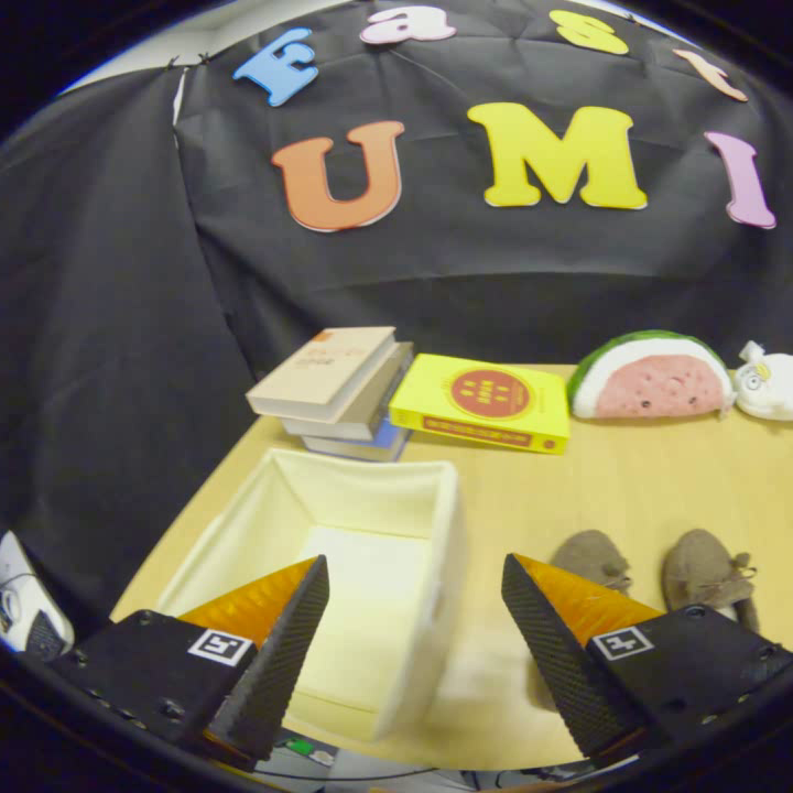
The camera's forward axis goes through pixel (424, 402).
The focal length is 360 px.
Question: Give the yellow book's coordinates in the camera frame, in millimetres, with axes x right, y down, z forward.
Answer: (90, -2, 538)

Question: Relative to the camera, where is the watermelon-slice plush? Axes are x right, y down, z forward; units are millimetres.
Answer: (350, -43, 471)

